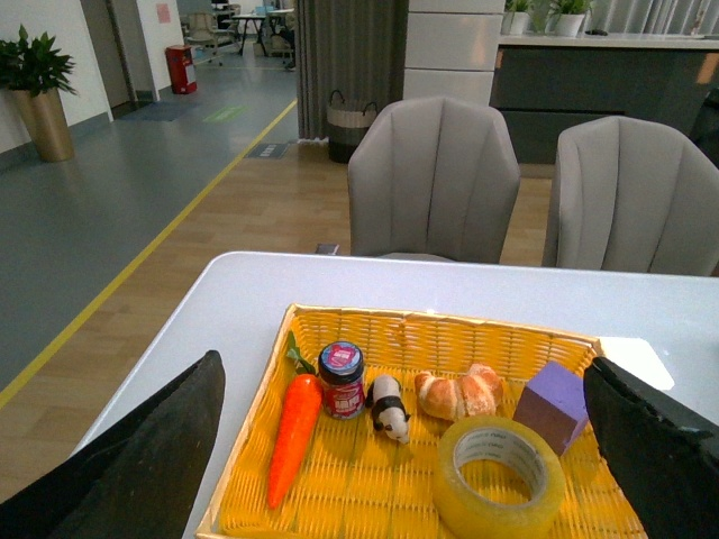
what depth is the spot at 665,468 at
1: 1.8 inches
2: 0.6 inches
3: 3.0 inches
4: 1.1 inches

3

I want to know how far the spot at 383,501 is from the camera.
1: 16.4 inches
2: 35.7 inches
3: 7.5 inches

1

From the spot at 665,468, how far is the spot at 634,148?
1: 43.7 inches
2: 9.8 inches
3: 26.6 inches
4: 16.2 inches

1

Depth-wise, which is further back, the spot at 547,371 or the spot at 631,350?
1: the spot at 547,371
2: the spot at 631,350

2

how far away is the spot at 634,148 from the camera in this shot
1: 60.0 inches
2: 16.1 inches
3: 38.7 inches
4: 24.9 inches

3

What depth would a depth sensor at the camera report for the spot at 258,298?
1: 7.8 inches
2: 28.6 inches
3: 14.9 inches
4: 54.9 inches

2

